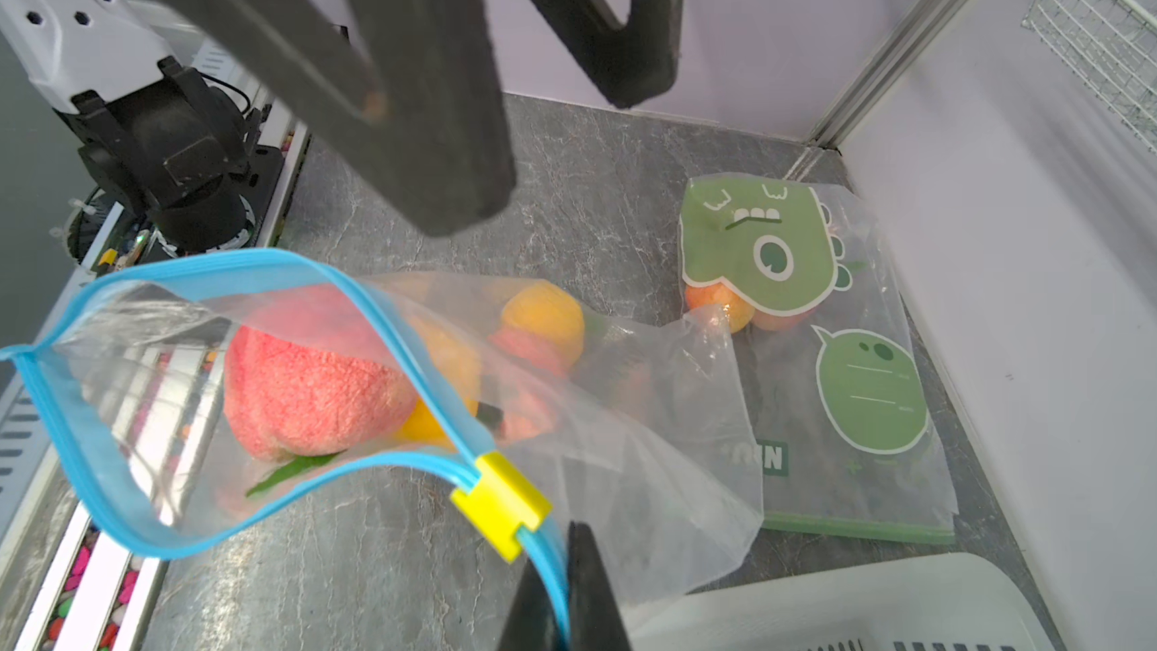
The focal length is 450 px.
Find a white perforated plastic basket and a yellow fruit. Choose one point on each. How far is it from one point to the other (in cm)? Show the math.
White perforated plastic basket: pixel (923, 633), depth ≈ 32.5 cm
Yellow fruit: pixel (716, 294), depth ≈ 42.5 cm
Offset in the image plane ≈ 25.6 cm
Depth offset = 42.5 − 32.5 = 10.0 cm
Total distance = √(offset in the image plane² + depth offset²) = √(25.6² + 10.0²) = 27.5 cm
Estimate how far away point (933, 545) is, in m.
0.405
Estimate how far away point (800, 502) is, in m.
0.392
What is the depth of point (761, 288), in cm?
41.9
